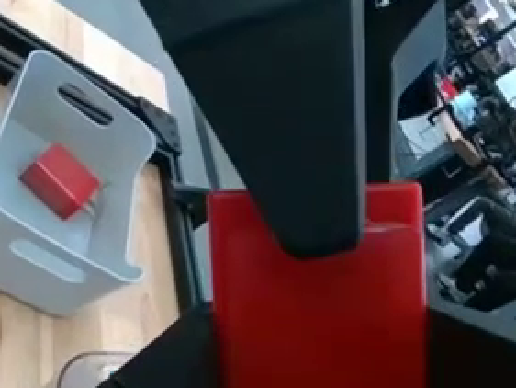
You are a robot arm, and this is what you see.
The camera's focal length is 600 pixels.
Does the red block at (57, 177) measure less than 0.1 m from side to side?
[A] Yes
[B] No
-> A
What's the depth of the red block at (57, 177) in this frame?
[A] 0.256 m
[B] 0.521 m
[C] 0.126 m
-> B
